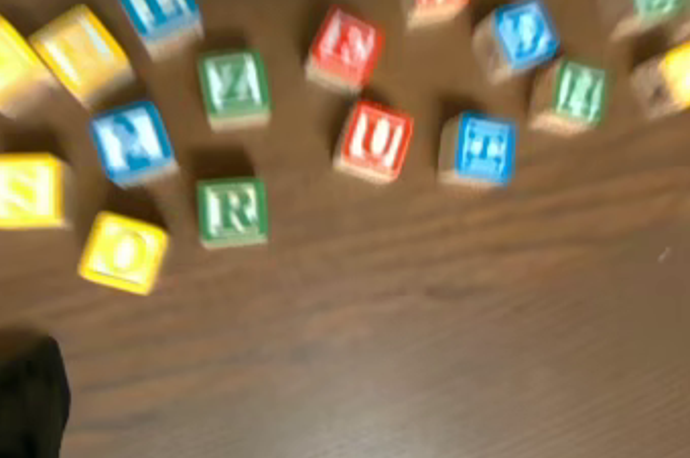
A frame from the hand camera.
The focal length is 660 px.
[request] If a waterline drawn on the image rose steadily from its bottom edge, which of the blue-bordered wooden cube @ x=132, y=140 or the yellow block @ x=78, y=49 would it reach last?
[reply] the yellow block
[request] If rows were numbered upward starting from the bottom edge, which of the yellow block @ x=78, y=49 or the blue-bordered wooden cube @ x=132, y=140 would be in a lower-numbered row?
[reply] the blue-bordered wooden cube
